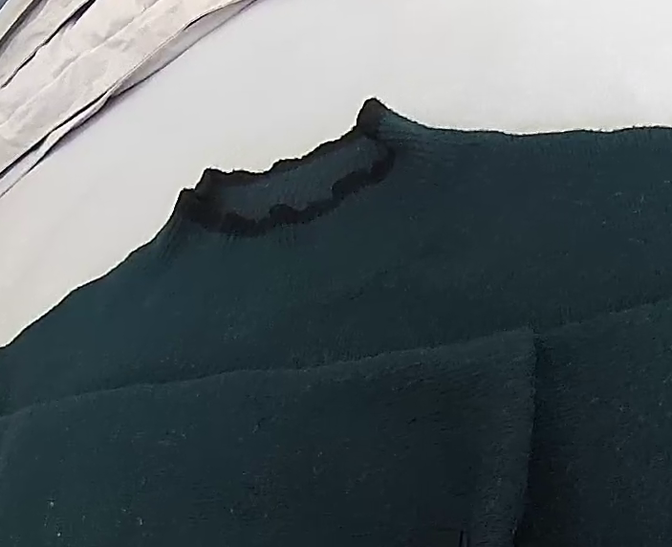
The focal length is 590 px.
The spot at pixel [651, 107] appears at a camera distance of 18.9cm.
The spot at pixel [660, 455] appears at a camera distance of 10.2cm.
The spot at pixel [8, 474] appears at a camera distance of 21.7cm.
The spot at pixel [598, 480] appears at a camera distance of 10.7cm.
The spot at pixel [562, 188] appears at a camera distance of 16.9cm.
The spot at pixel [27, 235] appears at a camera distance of 48.0cm.
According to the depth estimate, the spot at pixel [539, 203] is 17.0cm from the camera.
